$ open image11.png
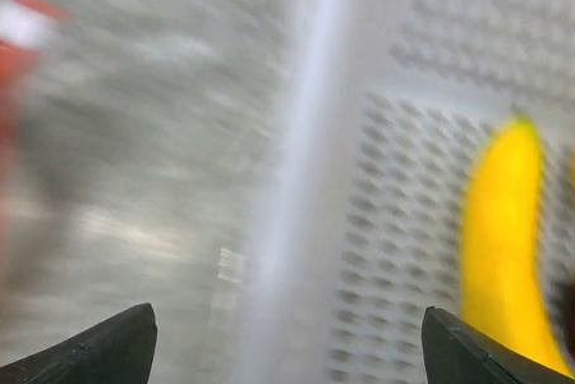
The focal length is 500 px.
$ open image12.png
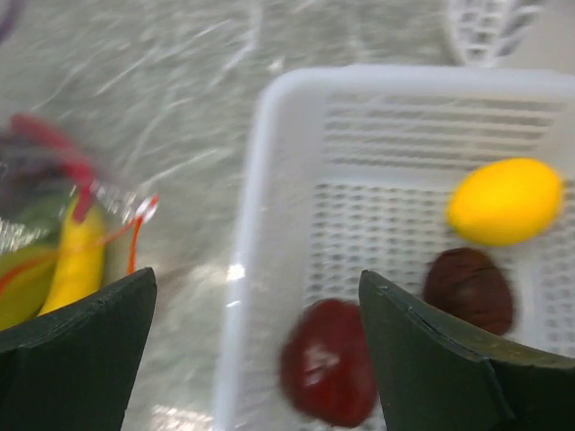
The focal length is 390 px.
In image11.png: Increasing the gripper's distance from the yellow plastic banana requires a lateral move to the left.
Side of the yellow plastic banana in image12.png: left.
